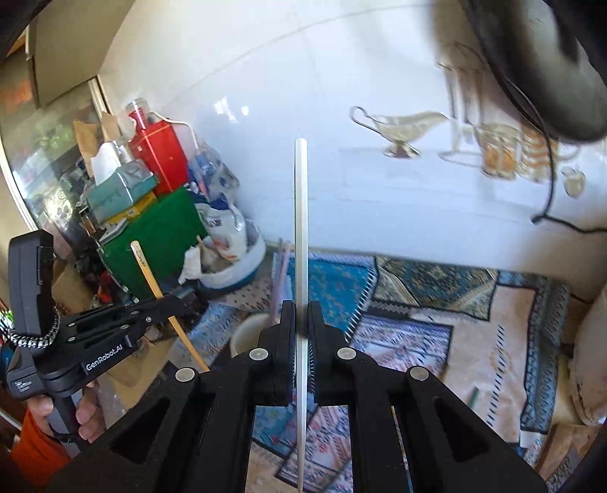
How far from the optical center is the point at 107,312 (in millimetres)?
160

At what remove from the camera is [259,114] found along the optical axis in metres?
0.355

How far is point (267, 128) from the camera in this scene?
0.369 metres

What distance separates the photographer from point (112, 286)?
48.5cm

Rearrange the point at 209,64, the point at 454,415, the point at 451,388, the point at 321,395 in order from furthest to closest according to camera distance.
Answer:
the point at 209,64 > the point at 451,388 > the point at 321,395 > the point at 454,415

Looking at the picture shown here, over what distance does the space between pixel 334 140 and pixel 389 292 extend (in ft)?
0.963

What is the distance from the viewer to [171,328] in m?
0.448

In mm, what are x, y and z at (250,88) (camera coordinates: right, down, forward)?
(-79, -275, 323)

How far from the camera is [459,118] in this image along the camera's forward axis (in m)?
0.203

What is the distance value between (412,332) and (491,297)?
0.556 feet

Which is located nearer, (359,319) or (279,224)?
(359,319)

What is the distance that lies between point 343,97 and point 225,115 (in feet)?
0.793

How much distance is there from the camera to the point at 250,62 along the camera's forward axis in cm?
28.4

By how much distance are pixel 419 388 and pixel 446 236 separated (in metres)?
0.342

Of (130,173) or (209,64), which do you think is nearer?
(209,64)

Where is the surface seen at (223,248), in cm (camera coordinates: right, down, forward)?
(-15.1, -0.5, 46.7)

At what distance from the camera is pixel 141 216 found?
18.61 inches
